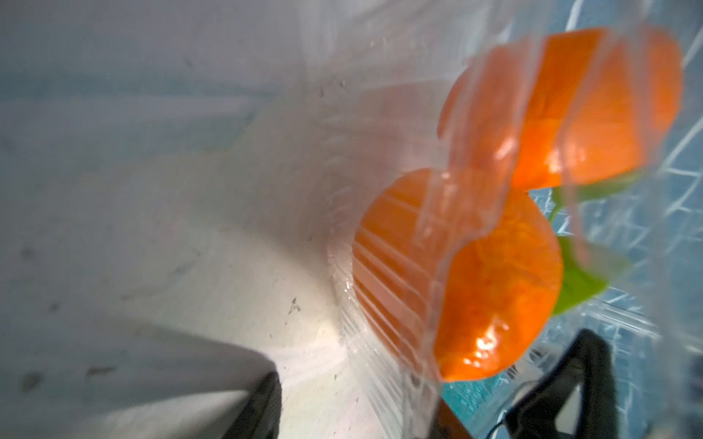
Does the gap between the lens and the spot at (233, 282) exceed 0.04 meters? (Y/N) Y
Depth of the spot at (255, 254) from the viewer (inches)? About 2.8 inches.
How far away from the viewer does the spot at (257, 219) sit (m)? That's 0.069 meters.
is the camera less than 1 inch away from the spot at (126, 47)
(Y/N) N
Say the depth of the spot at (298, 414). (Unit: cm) 12.1 centimeters.
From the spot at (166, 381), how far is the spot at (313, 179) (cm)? I'd say 6.4 centimeters.
